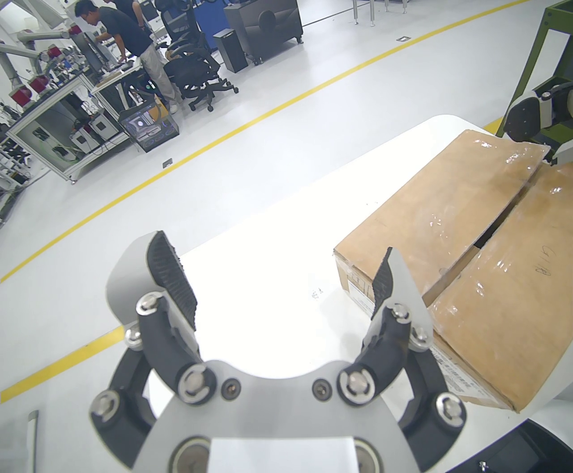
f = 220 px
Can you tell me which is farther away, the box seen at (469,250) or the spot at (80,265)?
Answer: The spot at (80,265)
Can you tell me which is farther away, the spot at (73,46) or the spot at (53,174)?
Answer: The spot at (53,174)
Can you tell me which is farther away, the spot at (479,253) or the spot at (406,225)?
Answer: The spot at (406,225)
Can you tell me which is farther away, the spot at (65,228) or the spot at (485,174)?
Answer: The spot at (65,228)
